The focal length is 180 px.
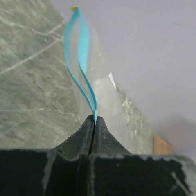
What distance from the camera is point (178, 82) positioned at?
19.38 inches

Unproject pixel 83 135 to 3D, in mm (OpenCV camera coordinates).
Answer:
(-8, 21, 99)

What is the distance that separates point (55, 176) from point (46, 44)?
1.126 feet

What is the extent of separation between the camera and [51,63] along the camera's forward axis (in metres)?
0.347

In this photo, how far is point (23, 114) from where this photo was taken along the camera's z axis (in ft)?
0.917

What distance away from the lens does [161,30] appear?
14.84 inches

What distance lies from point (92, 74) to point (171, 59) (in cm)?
20.2

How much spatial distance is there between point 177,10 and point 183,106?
33.7 centimetres

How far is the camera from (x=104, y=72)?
19.81 inches

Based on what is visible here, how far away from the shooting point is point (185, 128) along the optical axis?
0.684 metres

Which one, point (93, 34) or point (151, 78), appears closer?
point (93, 34)

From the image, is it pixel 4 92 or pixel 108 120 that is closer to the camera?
pixel 4 92

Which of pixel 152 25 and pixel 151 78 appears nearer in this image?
pixel 152 25

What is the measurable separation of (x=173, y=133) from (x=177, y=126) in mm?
65

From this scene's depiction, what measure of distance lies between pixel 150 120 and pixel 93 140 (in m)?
0.632

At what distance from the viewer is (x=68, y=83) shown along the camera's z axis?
0.375 metres

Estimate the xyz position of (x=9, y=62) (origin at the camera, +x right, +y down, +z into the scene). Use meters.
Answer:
(-0.137, -0.055, 0.278)

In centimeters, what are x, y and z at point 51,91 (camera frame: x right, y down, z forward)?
(-8.7, -1.2, 33.3)

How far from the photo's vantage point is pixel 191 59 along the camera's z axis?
420 mm

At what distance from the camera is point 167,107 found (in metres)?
0.599

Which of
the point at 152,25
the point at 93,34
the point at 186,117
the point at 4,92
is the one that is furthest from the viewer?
the point at 186,117

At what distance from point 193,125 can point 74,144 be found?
68.8 centimetres

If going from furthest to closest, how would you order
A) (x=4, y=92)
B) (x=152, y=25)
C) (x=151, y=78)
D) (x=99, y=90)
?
(x=151, y=78)
(x=99, y=90)
(x=152, y=25)
(x=4, y=92)
